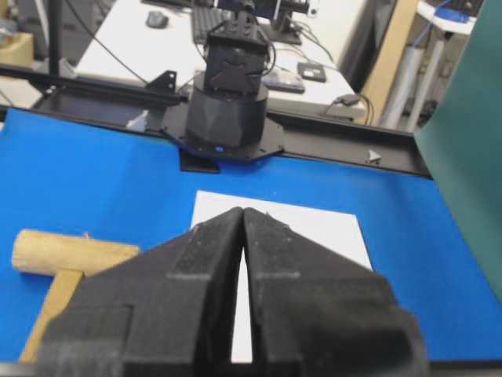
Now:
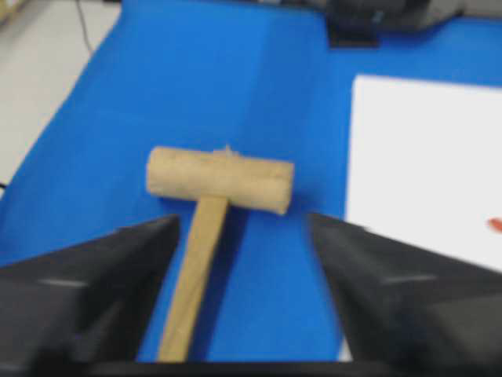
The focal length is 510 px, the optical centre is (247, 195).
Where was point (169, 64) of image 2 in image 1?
[43, 171]
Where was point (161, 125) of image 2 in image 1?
[30, 218]
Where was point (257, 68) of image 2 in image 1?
[120, 180]
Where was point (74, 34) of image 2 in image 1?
out of view
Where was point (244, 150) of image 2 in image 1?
[102, 240]
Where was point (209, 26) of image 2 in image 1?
[82, 145]
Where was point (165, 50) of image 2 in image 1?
[40, 161]
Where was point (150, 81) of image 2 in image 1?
[23, 183]
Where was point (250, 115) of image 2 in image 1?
[110, 214]
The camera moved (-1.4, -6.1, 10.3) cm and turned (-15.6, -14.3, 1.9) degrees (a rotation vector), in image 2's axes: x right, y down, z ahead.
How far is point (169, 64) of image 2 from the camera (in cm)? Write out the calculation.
Match in image 1: (43, 171)
Lens distortion: small
Corrected for the turn = (43, 171) rotated by (15.6, 14.3, -1.9) degrees = (171, 37)
Disparity in y = 37 - 64 = -27 px
Pixels from centre = 37 - 195 = -158 px
Depth = (focal length · move down - pixels from centre · move ahead) / disparity = (510 · (-6.1) - (-158) · 10.3) / (-27) = (-3111 - (-1627.4)) / (-27) = -1483.6 / (-27) = 54.9 cm
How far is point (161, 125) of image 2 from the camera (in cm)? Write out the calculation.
Match in image 1: (30, 218)
Lens distortion: small
Corrected for the turn = (30, 218) rotated by (15.6, 14.3, -1.9) degrees = (165, 85)
Disparity in y = 85 - 125 = -40 px
Pixels from centre = 85 - 195 = -110 px
Depth = (focal length · move down - pixels from centre · move ahead) / disparity = (510 · (-6.1) - (-110) · 10.3) / (-40) = (-3111 - (-1133)) / (-40) = -1978 / (-40) = 49.5 cm
